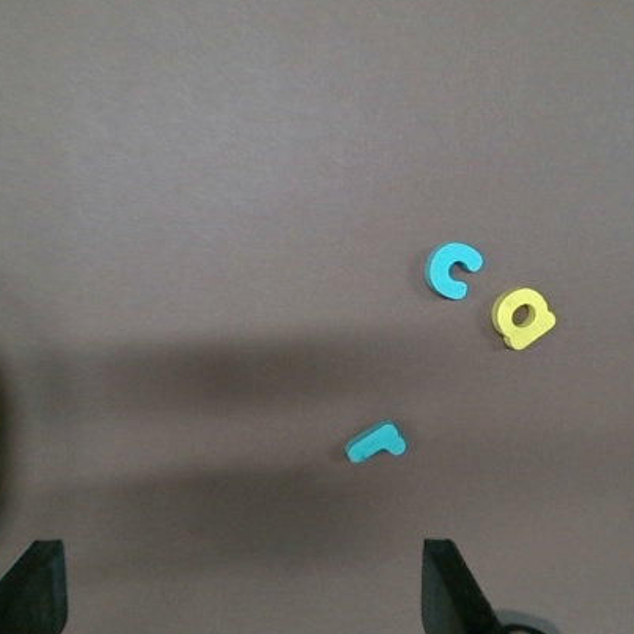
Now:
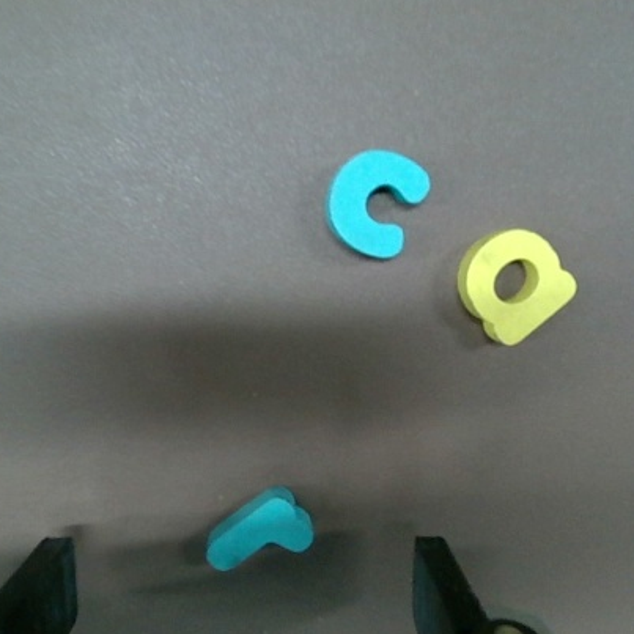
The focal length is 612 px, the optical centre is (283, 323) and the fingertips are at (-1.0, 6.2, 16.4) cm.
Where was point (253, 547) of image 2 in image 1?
[373, 450]
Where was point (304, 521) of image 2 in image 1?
[401, 438]
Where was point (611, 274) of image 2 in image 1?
[575, 315]
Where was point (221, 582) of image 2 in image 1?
[351, 471]
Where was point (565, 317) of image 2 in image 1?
[549, 336]
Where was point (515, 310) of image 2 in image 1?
[521, 331]
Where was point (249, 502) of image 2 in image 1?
[371, 427]
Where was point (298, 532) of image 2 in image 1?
[397, 444]
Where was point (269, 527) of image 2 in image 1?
[382, 440]
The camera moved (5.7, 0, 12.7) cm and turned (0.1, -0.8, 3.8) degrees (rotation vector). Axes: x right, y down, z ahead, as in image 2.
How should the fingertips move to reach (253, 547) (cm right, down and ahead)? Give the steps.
Match in image 1: (373, 450)
Lens distortion: small
With the camera's turn undone = (373, 450) rotated by (-0.1, 0.8, -3.8) degrees = (390, 445)
Disparity in x = 390 - 253 = 137 px
Pixels from centre = 390 - 283 = 107 px
Depth = (focal length * move right - pixels from centre * move ahead) / disparity = (612 * 5.7 - 107 * 12.7) / 137 = (3488.4 - 1358.9) / 137 = 2129.5 / 137 = 15.5 cm
Right of the camera = (x - centre x) * depth / focal length = (253 - 283) * 15.5 / 612 = -0.8 cm
Down from the camera = (y - centre y) * depth / focal length = (547 - 323) * 15.5 / 612 = 5.7 cm
Offset = (right, down, depth) - fingertips = (-0.8, 5.7, 15.5) - (-1.0, 6.2, 16.4) = (0.2, -0.5, -0.9) cm
If I closed now, would that point be between the fingertips? yes
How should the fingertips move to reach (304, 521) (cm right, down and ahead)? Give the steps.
Match in image 1: (401, 438)
Lens distortion: small
With the camera's turn undone = (401, 438) rotated by (-0.1, 0.8, -3.8) degrees = (417, 431)
Disparity in x = 417 - 304 = 113 px
Pixels from centre = 417 - 283 = 134 px
Depth = (focal length * move right - pixels from centre * move ahead) / disparity = (612 * 5.7 - 134 * 12.7) / 113 = (3488.4 - 1701.8) / 113 = 1786.6 / 113 = 15.8 cm
Right of the camera = (x - centre x) * depth / focal length = (304 - 283) * 15.8 / 612 = 0.5 cm
Down from the camera = (y - centre y) * depth / focal length = (521 - 323) * 15.8 / 612 = 5.1 cm
Offset = (right, down, depth) - fingertips = (0.5, 5.1, 15.8) - (-1.0, 6.2, 16.4) = (1.5, -1.1, -0.6) cm
If I closed now, would that point be between the fingertips? maybe
